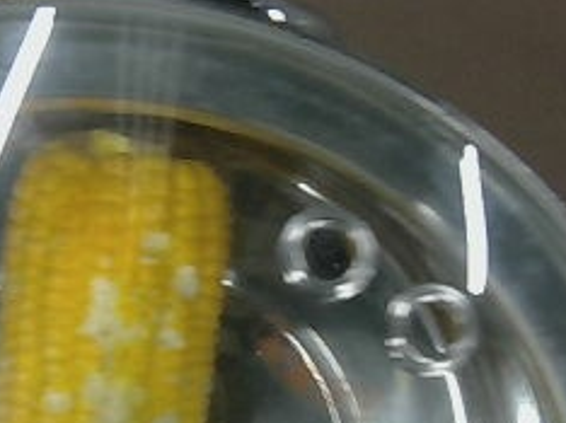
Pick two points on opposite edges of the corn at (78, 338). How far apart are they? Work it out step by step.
Actual span ~ 4.9 cm
Edge pixels: (0, 329), (213, 356)
Span in the image = sqrt((213 - 0)**2 + (356 - 329)**2) = 215 px
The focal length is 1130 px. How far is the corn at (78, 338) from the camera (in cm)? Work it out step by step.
Distance from the camera = focal length * actual span / span in the image = 1130 * 4.9 / 215 = 25.8 cm
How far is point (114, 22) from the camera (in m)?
0.199
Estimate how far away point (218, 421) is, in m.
0.299
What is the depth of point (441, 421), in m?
0.286
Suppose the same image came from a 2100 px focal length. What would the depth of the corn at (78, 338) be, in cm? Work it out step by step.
Distance from the camera = focal length * actual span / span in the image = 2100 * 4.9 / 215 = 47.9 cm
